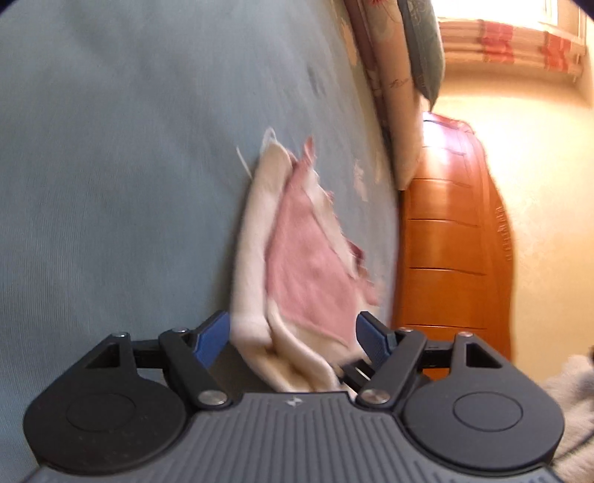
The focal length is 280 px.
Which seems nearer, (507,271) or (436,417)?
(436,417)

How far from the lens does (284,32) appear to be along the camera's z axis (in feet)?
0.721

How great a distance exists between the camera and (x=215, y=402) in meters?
0.059

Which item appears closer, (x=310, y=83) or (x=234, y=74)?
(x=234, y=74)

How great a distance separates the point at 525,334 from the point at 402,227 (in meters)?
0.816

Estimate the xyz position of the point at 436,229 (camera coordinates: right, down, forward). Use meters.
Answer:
(0.669, -0.109, 1.178)

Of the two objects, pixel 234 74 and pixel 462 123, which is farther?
pixel 462 123

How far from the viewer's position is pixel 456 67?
1729 millimetres

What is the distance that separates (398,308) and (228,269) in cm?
106.2

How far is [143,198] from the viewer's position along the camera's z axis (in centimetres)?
10.7

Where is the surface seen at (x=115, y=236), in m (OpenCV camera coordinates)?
(-0.072, -0.006, 0.095)

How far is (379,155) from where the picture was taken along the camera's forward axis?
0.848m

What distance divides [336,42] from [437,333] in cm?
106.5

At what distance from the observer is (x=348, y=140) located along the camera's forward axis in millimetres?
462

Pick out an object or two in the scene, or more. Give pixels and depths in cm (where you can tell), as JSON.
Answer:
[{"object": "wooden door", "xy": [446, 242], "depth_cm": 114.4}, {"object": "striped curtain", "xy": [509, 45]}, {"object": "garment", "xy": [297, 260]}, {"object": "pillow", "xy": [423, 48], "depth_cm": 65.9}]

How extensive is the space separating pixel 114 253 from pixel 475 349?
14.2 cm

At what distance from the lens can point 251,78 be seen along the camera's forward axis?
176 millimetres

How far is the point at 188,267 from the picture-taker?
136 millimetres
